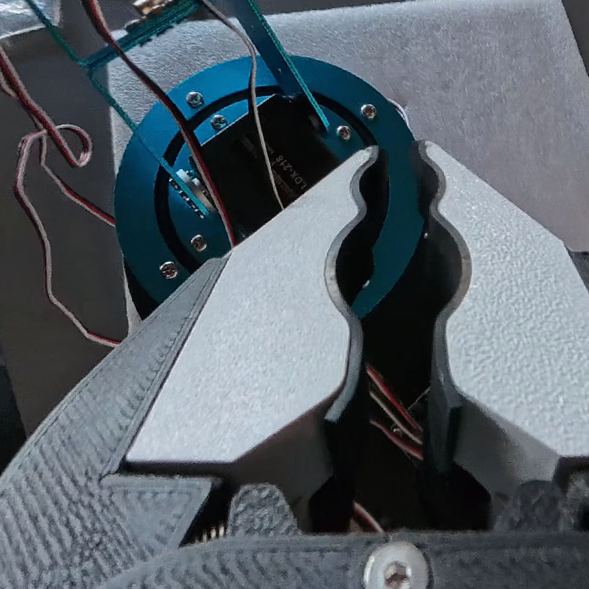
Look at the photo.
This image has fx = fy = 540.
Which is nearer in depth, pixel 557,247 or pixel 51,264? Use a full sentence.
=> Measured from the camera, the closer of pixel 557,247 and pixel 51,264 is pixel 557,247.
nearer the camera? pixel 122,1 or pixel 472,416
Use a full sentence.
=> In this photo, of pixel 122,1 and pixel 472,416, the one closer to the camera is pixel 472,416.
What depth would a depth sensor at the camera report for pixel 587,85? Use a full sentence.
=> Seen from the camera, pixel 587,85 lies at a depth of 11.4in.
Which one is more distant from the lens: pixel 456,24 or pixel 579,410? Use a full sentence.
=> Comparing how far pixel 456,24 and pixel 579,410 are from the camera, the farther is pixel 456,24.
